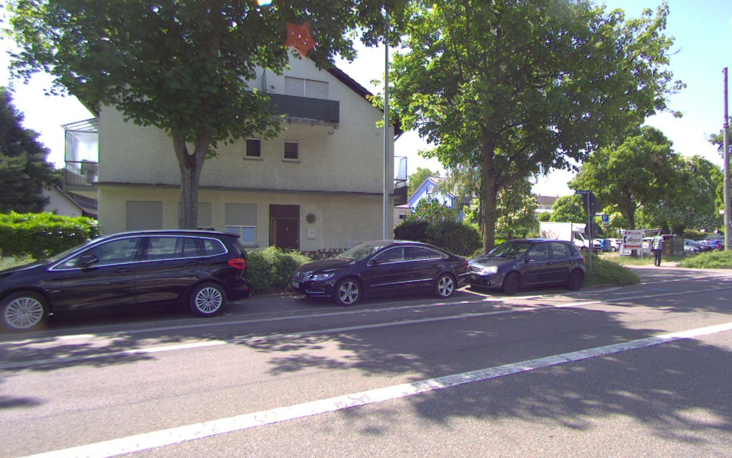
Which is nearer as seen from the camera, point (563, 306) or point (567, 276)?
point (563, 306)

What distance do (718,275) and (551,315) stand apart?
1241cm

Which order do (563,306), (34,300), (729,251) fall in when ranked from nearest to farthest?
(34,300) → (563,306) → (729,251)

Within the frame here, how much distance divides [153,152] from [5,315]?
1189 cm

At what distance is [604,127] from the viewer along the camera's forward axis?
530 inches

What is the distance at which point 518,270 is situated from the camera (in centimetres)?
1246

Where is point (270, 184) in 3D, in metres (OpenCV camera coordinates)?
(-4.10, -1.83, 19.71)

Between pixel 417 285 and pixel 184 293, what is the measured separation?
5.24 meters

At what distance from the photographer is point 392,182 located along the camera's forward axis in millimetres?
22850

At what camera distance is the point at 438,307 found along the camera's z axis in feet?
30.4

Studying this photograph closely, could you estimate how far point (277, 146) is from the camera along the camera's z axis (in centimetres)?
1980

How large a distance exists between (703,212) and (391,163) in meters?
57.4

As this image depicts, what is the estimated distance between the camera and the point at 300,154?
20140 millimetres

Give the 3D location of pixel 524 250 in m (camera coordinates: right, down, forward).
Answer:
(4.56, 0.59, 12.63)

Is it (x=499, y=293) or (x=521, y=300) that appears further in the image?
(x=499, y=293)

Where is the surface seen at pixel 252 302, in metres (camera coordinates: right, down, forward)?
(-2.51, 1.56, 10.17)

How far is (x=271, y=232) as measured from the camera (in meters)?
19.7

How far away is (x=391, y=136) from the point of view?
2174 cm

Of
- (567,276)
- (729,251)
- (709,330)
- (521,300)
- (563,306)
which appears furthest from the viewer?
(729,251)

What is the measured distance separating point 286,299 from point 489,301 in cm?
466

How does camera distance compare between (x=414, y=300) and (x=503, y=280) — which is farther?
(x=503, y=280)

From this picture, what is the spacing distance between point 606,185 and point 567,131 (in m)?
16.5

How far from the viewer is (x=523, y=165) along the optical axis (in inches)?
622
